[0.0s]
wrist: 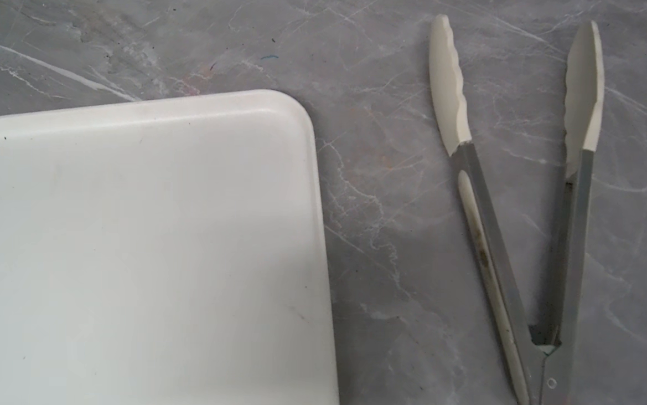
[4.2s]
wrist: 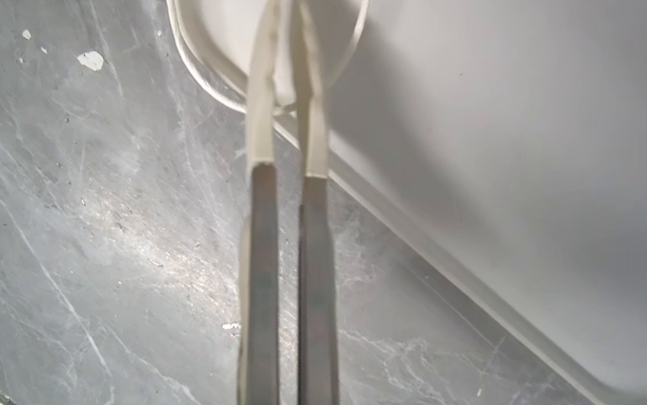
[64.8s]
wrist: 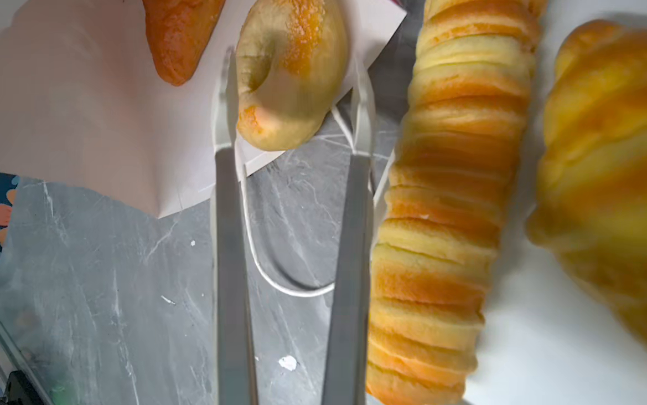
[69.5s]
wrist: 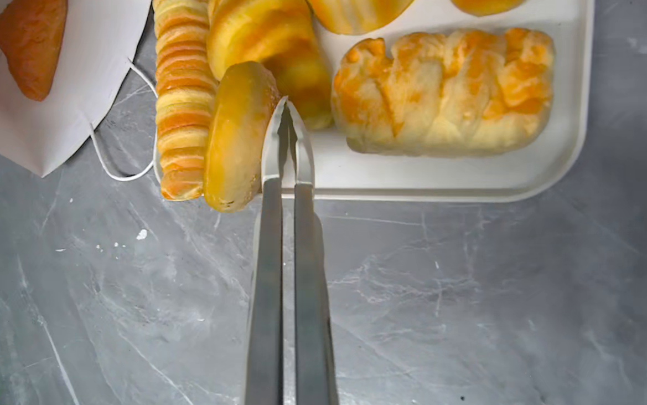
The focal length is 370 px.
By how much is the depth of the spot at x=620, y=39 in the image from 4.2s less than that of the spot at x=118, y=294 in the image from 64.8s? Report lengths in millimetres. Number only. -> 145
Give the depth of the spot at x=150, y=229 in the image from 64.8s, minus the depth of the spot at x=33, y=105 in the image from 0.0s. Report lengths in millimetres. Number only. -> 55
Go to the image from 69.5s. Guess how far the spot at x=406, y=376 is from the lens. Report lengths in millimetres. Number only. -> 224
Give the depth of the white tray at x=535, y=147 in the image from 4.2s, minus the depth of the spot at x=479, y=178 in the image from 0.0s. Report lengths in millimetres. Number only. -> -37
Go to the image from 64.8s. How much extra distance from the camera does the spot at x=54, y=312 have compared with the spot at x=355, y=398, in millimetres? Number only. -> 309
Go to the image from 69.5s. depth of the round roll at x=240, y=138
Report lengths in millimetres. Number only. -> 187
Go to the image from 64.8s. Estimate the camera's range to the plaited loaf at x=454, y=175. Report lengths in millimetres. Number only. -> 164
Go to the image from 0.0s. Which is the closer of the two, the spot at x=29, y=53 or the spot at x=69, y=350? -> spot at x=69, y=350
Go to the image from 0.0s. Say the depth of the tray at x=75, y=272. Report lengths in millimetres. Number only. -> 209
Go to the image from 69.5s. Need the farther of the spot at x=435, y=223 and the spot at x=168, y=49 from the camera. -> spot at x=168, y=49
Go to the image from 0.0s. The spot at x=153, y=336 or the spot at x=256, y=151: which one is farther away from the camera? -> spot at x=256, y=151
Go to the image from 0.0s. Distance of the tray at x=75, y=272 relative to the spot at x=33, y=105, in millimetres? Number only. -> 136
